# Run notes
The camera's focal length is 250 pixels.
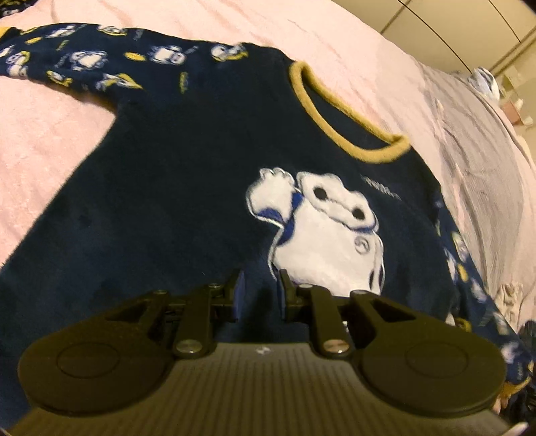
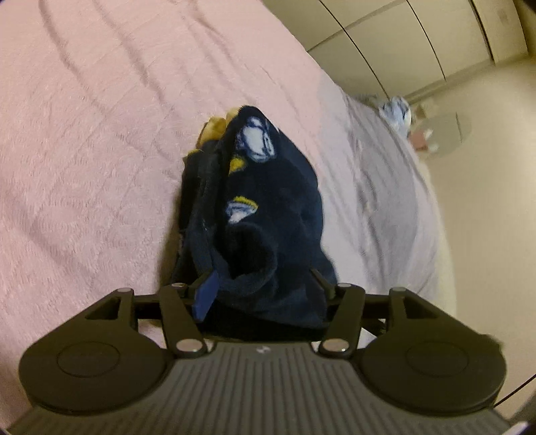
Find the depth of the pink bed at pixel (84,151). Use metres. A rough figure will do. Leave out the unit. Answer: 0.20
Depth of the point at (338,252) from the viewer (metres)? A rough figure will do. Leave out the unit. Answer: 0.54
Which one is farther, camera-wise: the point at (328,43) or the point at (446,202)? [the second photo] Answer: point at (328,43)
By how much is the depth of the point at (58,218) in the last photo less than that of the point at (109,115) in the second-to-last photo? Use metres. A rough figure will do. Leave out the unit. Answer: 0.03
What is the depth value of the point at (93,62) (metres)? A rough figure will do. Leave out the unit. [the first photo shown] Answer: 0.20
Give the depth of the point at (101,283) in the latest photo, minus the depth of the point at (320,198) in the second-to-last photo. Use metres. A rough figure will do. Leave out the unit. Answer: -0.06
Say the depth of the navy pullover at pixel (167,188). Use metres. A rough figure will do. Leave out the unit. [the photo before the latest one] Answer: 0.18
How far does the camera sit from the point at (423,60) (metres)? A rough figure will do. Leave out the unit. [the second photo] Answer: 1.52
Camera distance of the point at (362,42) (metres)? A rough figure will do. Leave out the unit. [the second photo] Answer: 1.51
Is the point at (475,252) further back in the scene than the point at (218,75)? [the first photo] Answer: Yes.
